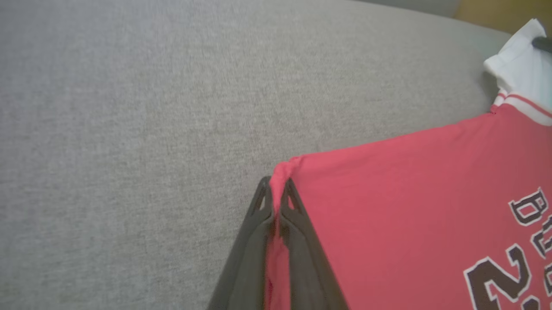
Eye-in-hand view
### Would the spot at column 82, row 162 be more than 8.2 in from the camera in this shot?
No.

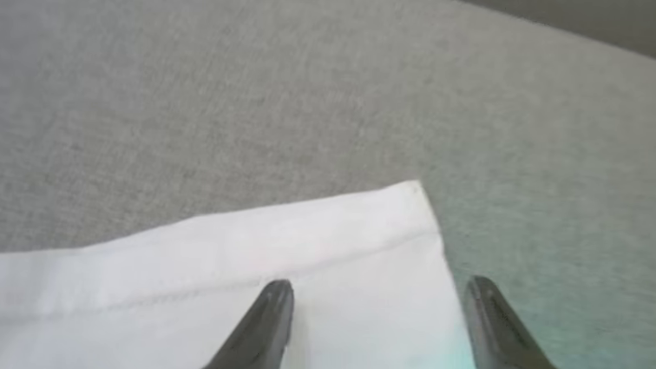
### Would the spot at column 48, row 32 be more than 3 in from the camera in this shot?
Yes.

